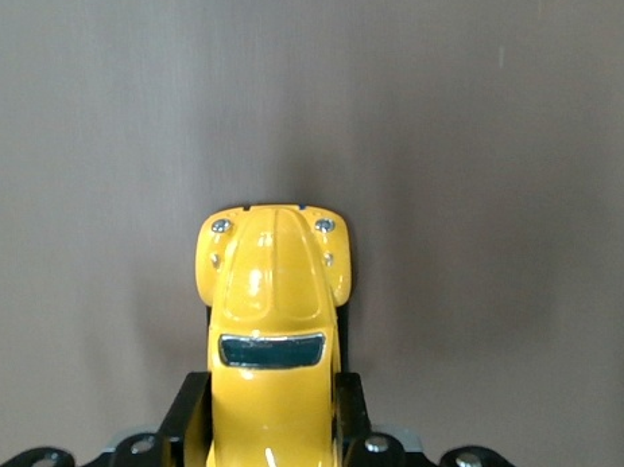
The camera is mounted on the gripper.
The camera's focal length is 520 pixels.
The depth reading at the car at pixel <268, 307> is 14.1 centimeters.
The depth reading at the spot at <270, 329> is 14.2 centimeters.
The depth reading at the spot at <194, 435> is 14.0 centimeters.
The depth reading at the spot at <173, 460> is 12.3 centimeters.
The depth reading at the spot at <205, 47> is 15.5 centimeters.
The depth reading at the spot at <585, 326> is 17.4 centimeters.
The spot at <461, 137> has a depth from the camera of 16.1 centimeters.
